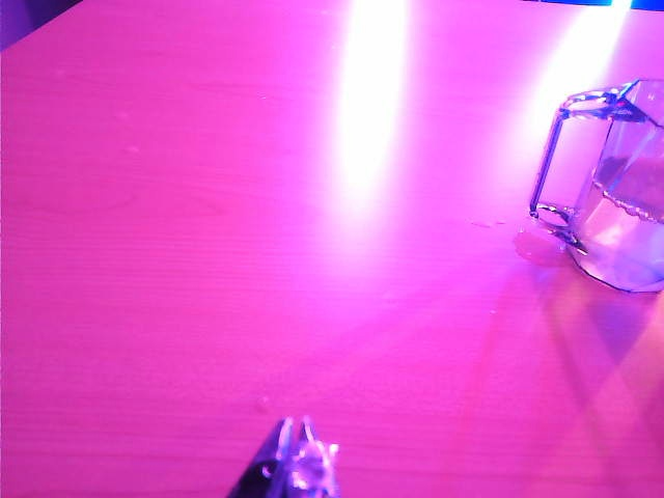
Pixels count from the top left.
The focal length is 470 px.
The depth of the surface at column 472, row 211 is 33.9 centimetres.
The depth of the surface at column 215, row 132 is 40.0 centimetres.
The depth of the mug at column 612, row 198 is 25.8 centimetres.
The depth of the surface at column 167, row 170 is 35.3 centimetres.
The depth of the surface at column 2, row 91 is 43.3 centimetres.
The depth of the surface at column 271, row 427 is 20.9 centimetres.
